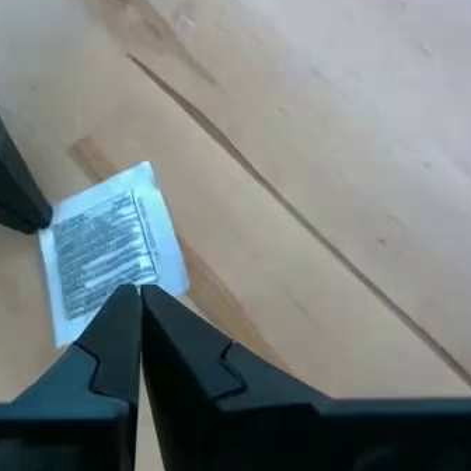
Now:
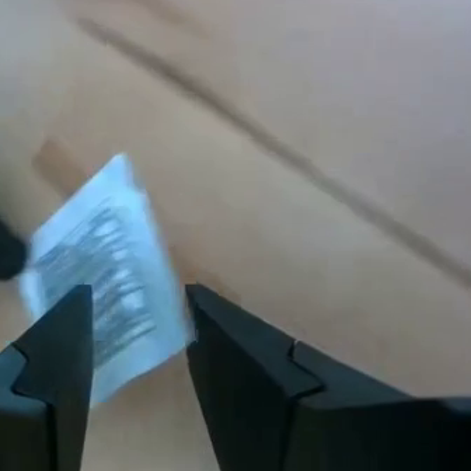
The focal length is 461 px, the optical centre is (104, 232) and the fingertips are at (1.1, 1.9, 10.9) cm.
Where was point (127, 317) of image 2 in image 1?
[135, 272]
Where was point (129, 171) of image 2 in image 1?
[152, 174]
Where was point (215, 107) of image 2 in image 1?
[223, 144]
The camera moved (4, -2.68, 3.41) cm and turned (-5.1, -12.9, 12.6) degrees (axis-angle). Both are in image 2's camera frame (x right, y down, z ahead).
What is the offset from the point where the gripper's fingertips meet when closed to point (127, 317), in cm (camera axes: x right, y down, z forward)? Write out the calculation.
Match in image 1: (135, 272)
Lens distortion: small
Without the rotation = (135, 272) rotated by (5.1, 12.9, -12.6) degrees = (246, 212)
Shift in x = 246 − 127 = 119 px
Pixels from centre = 246 − 104 = 142 px
Depth = (focal length × move right − pixels from centre × move ahead) / shift = (461 × 4 − 142 × 3.41) / 119 = (1844 − 484.22) / 119 = 1359.78 / 119 = 11.4 cm
Right of the camera = (x − centre x) × depth / focal length = (127 − 104) × 11.4 / 461 = 0.6 cm
Down from the camera = (y − centre y) × depth / focal length = (317 − 232) × 11.4 / 461 = 2.1 cm
Offset = (right, down, depth) − fingertips = (0.6, 2.1, 11.4) − (1.1, 1.9, 10.9) = (-0.5, 0.2, 0.5) cm
Between the fingers? yes
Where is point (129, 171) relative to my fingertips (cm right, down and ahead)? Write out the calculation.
Match in image 1: (152, 174)
Lens distortion: small
Without the rotation = (152, 174) rotated by (5.1, 12.9, -12.6) degrees = (242, 106)
Shift in x = 242 − 129 = 113 px
Pixels from centre = 242 − 104 = 138 px
Depth = (focal length × move right − pixels from centre × move ahead) / shift = (461 × 4 − 138 × 3.41) / 113 = (1844 − 470.58) / 113 = 1373.42 / 113 = 12.2 cm
Right of the camera = (x − centre x) × depth / focal length = (129 − 104) × 12.2 / 461 = 0.7 cm
Down from the camera = (y − centre y) × depth / focal length = (171 − 232) × 12.2 / 461 = -1.6 cm
Offset = (right, down, depth) − fingertips = (0.7, -1.6, 12.2) − (1.1, 1.9, 10.9) = (-0.4, -3.5, 1.3) cm
Between the fingers? no
